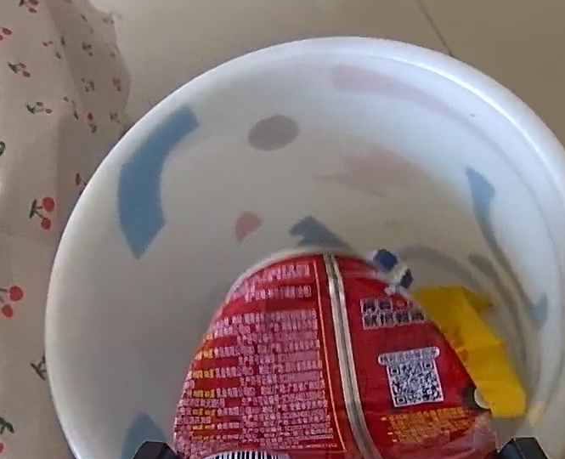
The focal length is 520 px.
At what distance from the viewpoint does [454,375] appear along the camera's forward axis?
0.356 ft

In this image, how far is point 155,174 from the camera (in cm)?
24.3

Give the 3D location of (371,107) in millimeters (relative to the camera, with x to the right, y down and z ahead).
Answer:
(35, -50, 242)

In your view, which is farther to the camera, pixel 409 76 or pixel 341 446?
pixel 409 76

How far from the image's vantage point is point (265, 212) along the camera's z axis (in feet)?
0.996

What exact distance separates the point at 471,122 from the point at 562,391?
0.104 metres

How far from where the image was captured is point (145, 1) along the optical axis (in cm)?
72.0

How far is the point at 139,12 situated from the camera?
714 millimetres

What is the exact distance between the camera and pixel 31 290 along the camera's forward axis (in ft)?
0.718

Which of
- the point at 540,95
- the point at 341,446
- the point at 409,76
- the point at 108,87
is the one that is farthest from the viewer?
the point at 540,95

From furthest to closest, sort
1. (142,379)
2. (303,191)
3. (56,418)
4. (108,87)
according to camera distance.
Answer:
(108,87), (303,191), (142,379), (56,418)

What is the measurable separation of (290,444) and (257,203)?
20.3cm

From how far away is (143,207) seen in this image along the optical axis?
24.5cm

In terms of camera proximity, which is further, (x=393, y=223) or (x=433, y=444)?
(x=393, y=223)

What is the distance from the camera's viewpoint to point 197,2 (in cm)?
69.9

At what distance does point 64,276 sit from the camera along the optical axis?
8.45 inches

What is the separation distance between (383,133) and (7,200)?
0.158 m

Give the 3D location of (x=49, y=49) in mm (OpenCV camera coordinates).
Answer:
(-126, -97, 303)

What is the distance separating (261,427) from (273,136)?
0.177 meters

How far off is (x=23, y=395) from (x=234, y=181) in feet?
0.432

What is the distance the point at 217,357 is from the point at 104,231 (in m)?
0.127

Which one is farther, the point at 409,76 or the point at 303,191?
the point at 303,191

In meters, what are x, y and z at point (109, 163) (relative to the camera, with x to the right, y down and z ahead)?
(-0.067, -0.026, 0.229)
